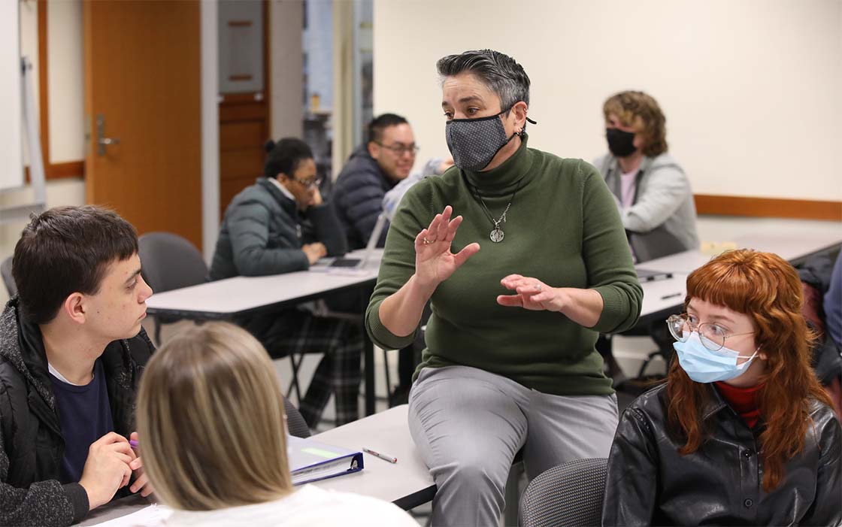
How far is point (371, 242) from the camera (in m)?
4.141
